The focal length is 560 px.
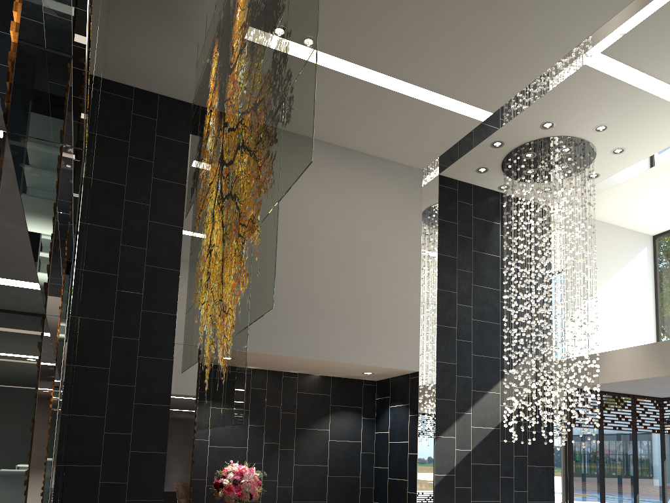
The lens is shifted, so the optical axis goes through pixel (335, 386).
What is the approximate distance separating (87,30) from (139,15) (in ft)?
16.4

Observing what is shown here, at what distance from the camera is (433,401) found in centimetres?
835

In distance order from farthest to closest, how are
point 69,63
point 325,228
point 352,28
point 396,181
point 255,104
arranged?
point 396,181
point 325,228
point 352,28
point 255,104
point 69,63

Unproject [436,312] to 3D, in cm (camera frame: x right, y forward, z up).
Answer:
(153, 853, 112)

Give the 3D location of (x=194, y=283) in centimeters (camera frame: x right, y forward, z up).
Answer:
(-126, 505, 93)

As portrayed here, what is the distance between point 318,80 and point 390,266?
8.65 feet

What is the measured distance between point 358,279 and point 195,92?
3.15 meters

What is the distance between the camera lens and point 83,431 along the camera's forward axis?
6.34 m

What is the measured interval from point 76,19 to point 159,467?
17.9ft

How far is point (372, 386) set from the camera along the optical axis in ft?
30.9

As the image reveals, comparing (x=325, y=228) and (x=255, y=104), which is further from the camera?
(x=325, y=228)

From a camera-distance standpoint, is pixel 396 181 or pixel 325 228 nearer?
pixel 325 228

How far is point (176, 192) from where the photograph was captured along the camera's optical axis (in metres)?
7.05

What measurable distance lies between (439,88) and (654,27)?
225 cm

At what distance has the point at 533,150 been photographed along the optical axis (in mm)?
8041

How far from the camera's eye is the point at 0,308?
7.55ft

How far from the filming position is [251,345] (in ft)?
23.8

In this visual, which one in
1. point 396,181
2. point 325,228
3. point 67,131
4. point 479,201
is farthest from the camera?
point 479,201

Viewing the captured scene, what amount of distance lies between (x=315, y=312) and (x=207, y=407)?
384 centimetres

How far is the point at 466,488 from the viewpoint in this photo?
332 inches

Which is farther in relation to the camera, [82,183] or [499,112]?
[499,112]

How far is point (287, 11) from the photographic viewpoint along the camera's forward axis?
10.1 feet

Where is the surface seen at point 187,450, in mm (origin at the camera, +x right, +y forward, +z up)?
(-1776, 6792, -767)
